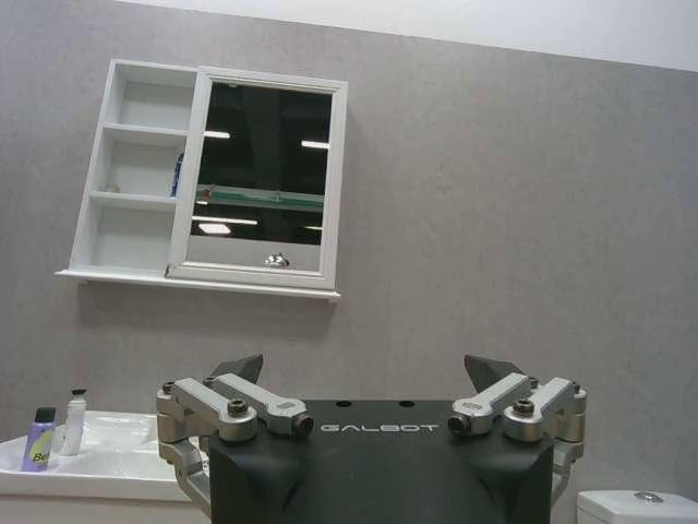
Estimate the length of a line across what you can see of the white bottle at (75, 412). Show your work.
Physical span ≈ 15.3 cm
Opposite edges: (70, 454), (78, 389)
Span in the image = sqrt((78 - 70)^2 + (454 - 389)^2) = 65 px
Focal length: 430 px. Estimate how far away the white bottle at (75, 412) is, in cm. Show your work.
Distance = focal length * physical span / span in the image = 430 * 15.3 / 65 = 101.2 cm
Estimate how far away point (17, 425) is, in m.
1.149
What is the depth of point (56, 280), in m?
1.216
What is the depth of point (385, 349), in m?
1.262
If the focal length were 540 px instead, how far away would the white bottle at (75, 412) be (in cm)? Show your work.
Distance = focal length * physical span / span in the image = 540 * 15.3 / 65 = 127.1 cm
